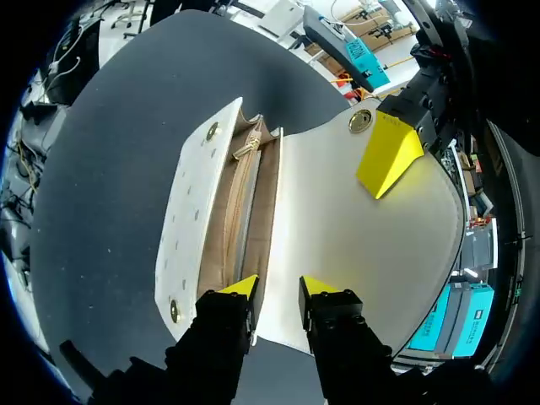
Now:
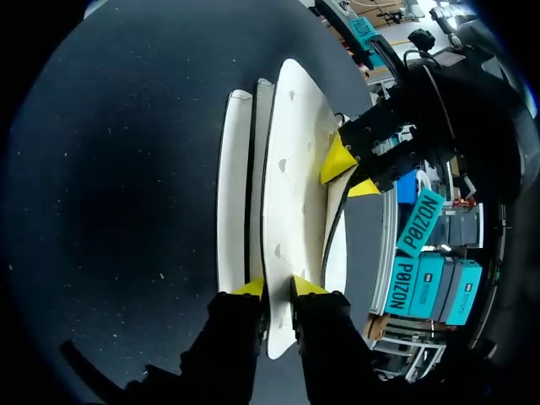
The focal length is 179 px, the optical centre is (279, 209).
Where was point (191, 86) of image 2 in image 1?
[134, 148]
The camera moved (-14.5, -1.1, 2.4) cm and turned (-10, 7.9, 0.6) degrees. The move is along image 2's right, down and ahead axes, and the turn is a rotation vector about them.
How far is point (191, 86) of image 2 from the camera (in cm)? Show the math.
Same point in image 1: (134, 148)
Lens distortion: too large to triangulate
Depth by eye ≈ 9.7 cm
